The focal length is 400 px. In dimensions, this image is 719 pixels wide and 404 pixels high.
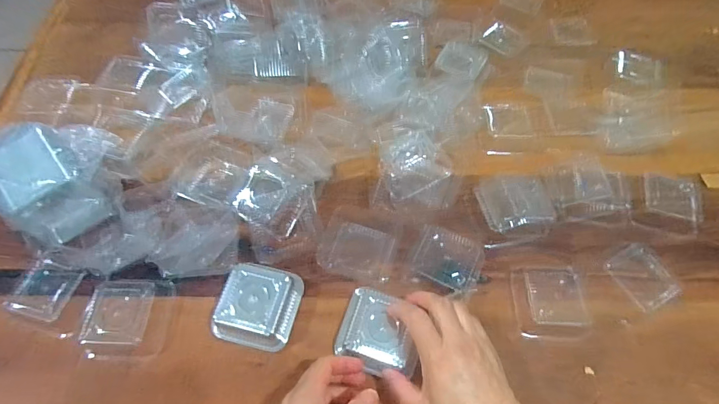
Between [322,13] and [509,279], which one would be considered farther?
[322,13]

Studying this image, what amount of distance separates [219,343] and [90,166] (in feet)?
0.805

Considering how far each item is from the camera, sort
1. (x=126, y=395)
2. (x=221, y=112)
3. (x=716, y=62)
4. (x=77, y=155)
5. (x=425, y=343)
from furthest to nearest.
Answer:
(x=716, y=62) → (x=221, y=112) → (x=77, y=155) → (x=126, y=395) → (x=425, y=343)

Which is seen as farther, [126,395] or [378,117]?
[378,117]

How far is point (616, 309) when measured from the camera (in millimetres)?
449

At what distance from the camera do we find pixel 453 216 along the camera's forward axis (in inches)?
19.42

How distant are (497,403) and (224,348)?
0.908 ft

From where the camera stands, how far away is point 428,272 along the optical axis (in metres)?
0.446

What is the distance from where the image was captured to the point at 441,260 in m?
0.447

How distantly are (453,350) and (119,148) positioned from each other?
0.431 meters

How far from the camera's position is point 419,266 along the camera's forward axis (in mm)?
448

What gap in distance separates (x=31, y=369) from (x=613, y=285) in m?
0.636

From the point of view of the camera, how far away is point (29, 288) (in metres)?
0.418

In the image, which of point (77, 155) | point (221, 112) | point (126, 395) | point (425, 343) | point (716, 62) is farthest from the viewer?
point (716, 62)

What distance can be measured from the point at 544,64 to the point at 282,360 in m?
0.563

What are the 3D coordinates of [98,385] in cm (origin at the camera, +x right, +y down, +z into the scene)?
(-26.6, 18.7, 40.5)

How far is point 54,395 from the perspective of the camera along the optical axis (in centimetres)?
40.0

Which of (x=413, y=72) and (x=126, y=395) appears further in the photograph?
(x=413, y=72)

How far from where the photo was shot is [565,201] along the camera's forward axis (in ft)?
1.613

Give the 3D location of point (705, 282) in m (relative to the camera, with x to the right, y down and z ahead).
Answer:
(0.406, 0.094, 0.468)

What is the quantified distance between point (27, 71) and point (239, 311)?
485 mm

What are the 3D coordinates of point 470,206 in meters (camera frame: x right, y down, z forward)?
(0.139, 0.006, 0.497)

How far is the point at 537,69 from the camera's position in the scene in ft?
1.976
